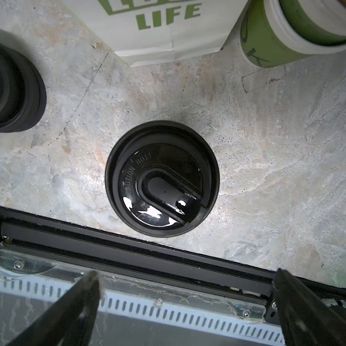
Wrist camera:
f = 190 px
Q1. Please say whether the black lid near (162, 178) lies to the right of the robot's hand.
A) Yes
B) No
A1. B)

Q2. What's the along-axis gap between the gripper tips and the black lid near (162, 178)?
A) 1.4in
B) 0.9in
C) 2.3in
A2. C)

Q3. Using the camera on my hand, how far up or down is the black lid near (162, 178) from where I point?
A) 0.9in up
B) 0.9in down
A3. A)

